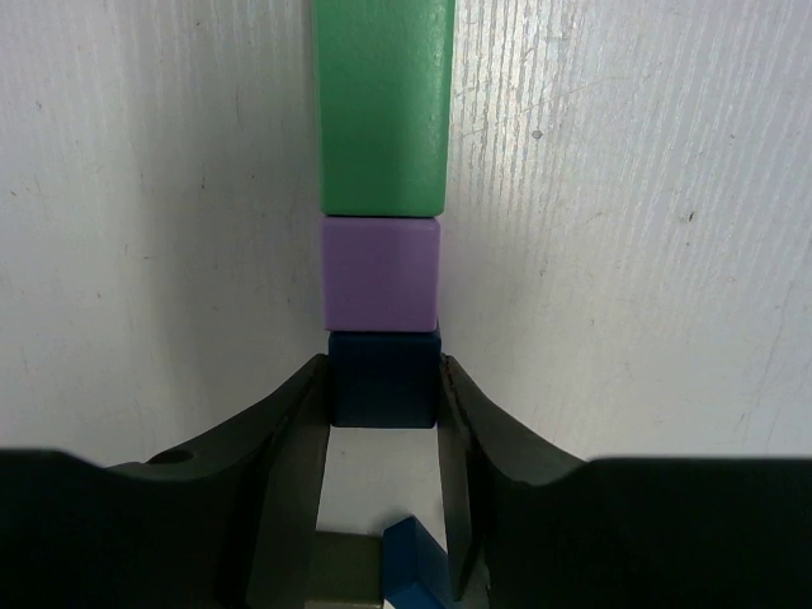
With the gripper opened to 50 millimetres, will the purple cube fit between the fingers? Answer in JSON.
Answer:
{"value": true}
In the actual world, the slanted blue block at <415, 582> is how far from the longer green block at <382, 50> (millimeters)? Answer in JSON.
Answer:
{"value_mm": 161}
